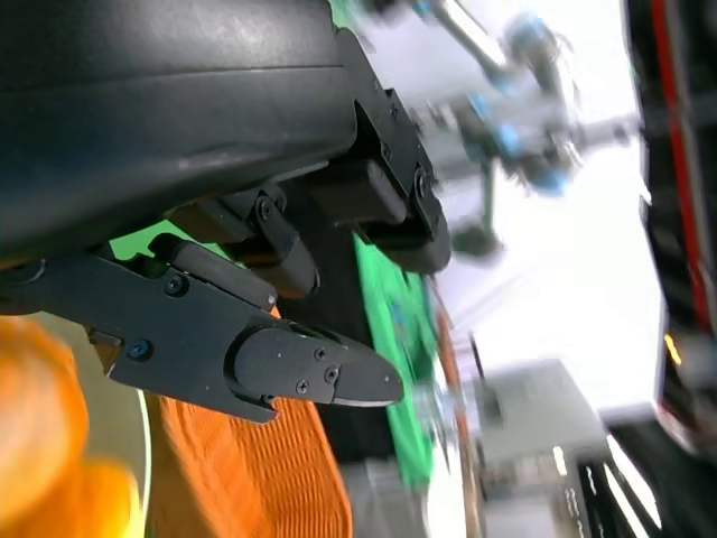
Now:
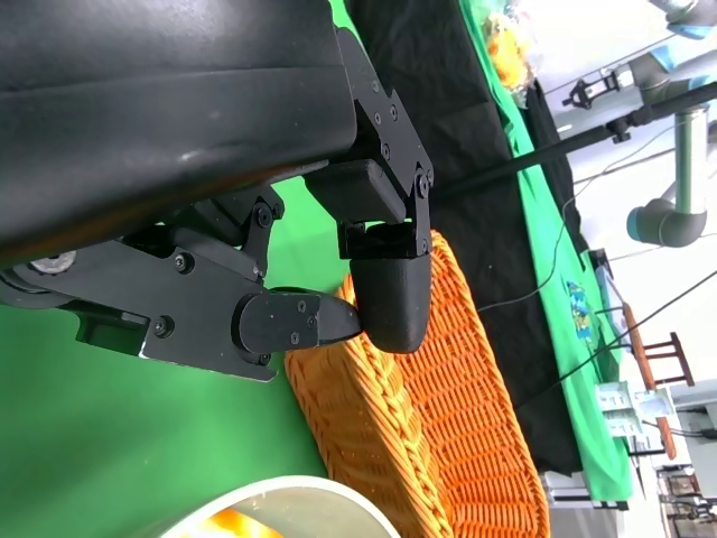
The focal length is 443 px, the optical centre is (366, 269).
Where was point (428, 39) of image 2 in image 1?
hidden
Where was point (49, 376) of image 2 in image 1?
out of view
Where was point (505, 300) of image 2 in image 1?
[337, 314]
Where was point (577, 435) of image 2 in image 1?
[392, 430]
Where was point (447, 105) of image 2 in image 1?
hidden
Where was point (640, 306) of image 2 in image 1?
[455, 306]
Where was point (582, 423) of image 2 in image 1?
[396, 419]
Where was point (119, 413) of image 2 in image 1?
out of view
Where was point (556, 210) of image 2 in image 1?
hidden
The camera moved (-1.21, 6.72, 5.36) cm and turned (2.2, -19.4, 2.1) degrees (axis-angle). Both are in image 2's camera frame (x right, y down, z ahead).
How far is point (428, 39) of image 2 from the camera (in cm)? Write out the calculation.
Match in image 1: hidden, so can't triangulate
Depth by eye ≈ 78.1 cm
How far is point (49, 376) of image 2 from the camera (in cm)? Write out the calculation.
Match in image 1: out of view, so can't triangulate
Depth by eye ≈ 17.7 cm
